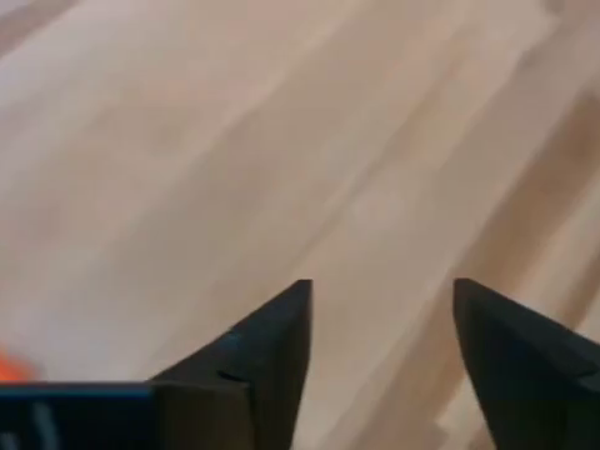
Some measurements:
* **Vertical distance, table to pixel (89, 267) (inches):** 0.0
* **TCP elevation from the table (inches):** 3.6
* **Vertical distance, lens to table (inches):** 7.7
